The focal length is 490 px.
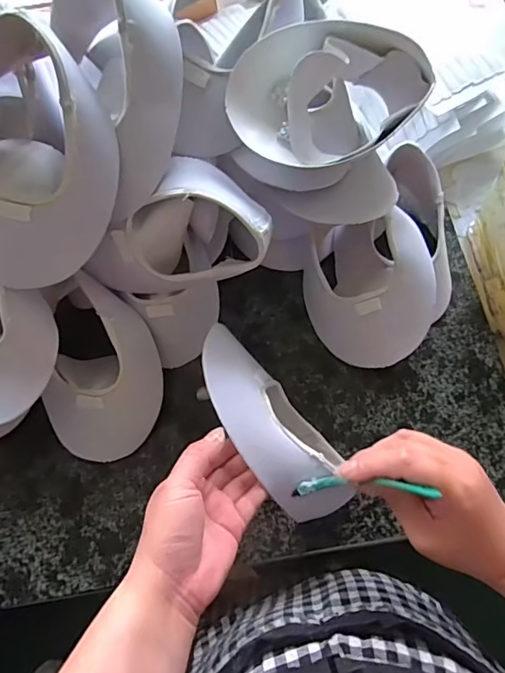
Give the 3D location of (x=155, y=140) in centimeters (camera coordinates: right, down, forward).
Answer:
(-7.7, -15.6, 38.5)

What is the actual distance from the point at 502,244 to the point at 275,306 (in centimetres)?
23.4

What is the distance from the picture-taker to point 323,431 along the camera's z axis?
1.577 ft

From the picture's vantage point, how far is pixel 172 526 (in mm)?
319

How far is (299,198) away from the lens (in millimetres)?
415

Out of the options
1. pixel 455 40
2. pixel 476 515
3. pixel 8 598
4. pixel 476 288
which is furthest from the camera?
pixel 455 40

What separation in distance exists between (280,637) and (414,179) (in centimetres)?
44.8

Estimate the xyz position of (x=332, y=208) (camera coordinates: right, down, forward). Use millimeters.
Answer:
(70, -112, 424)

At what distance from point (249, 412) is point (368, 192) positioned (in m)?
0.226

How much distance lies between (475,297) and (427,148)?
0.178m

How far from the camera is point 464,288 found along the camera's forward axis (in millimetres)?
523

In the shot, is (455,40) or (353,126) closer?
(353,126)

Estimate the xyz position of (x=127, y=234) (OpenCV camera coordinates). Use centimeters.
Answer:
(-10.7, -8.7, 41.7)

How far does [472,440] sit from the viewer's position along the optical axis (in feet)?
1.548

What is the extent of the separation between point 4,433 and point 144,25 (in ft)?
1.270

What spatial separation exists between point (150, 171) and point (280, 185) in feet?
0.357

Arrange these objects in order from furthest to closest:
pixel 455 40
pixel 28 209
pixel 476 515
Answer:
1. pixel 455 40
2. pixel 28 209
3. pixel 476 515

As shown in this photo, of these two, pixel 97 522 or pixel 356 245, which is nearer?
pixel 97 522

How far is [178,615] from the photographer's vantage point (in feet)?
1.011

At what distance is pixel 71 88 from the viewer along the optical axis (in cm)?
33.1

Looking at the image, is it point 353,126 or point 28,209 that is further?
point 353,126

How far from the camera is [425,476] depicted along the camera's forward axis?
30.6 centimetres

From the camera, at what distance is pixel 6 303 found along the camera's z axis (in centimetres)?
39.7
